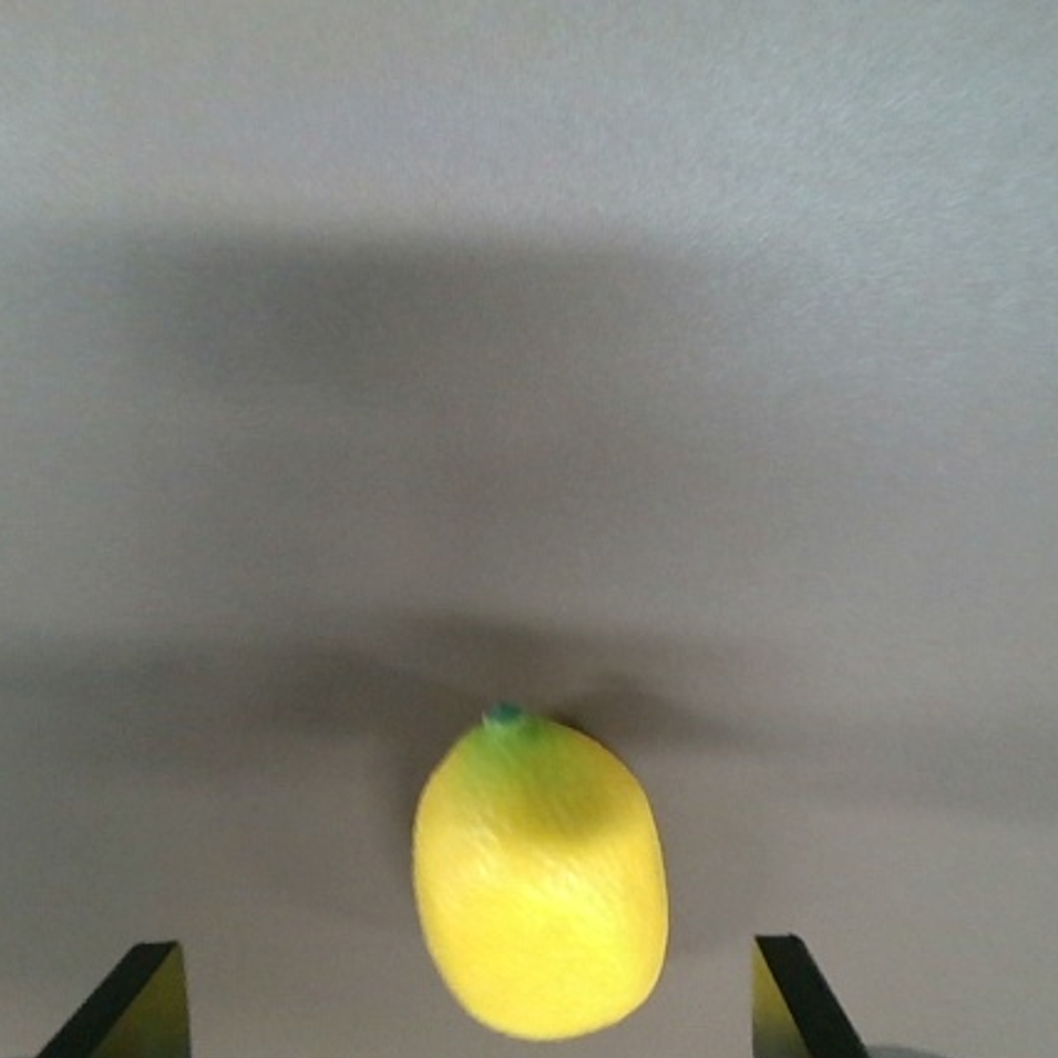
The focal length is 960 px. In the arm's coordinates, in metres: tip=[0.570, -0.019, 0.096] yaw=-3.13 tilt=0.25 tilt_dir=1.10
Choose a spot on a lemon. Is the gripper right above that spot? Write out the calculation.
Lemon: pixel (545, 872)
Going straight down, the gripper lands at: (509, 793)
Error right in the image ≈ 0.009 m
Error up in the image ≈ -0.016 m
Image right, in the arm's axes = (cos(yaw), sin(yaw)) = (cos(-3.13), sin(-3.13)) = (-1.000, -0.012)
Image up, in the arm's axes = (-sin(yaw), cos(yaw)) = (0.012, -1.000)
Move = error right * image right + error up * image up = 0.009 * (-1.000, -0.012) + (-0.016) * (0.012, -1.000) = (-0.009, 0.016) m
Goal = tip + move = (0.570, -0.019) + (-0.009, 0.016) = (0.561, -0.003) m
Distance to move = sqrt((-0.009)^2 + 0.016^2) = 0.018 m
Lined up (within 0.02 m)? 0.018 < 0.02, so yes
